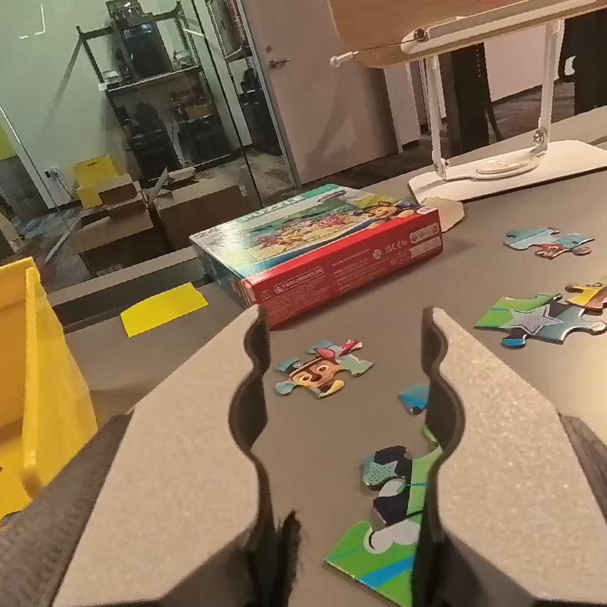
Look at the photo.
**Question:** From this vantage point, how far off is the surface at (156, 468)?
[a] 82 mm [b] 23 mm [c] 43 mm
**Answer:** a

**Question:** From this vantage point, how far off is the surface at (377, 375)?
[a] 299 mm [b] 154 mm
**Answer:** a

**Question:** From this vantage point, how far off is the surface at (554, 342)?
[a] 277 mm [b] 149 mm
**Answer:** a

**Question:** From this vantage point, how far off is the surface at (76, 497)?
[a] 77 mm [b] 51 mm
**Answer:** a

**Question:** From this vantage point, how far off is the surface at (290, 8)?
[a] 3956 mm [b] 5785 mm [c] 2706 mm [d] 1850 mm
**Answer:** a

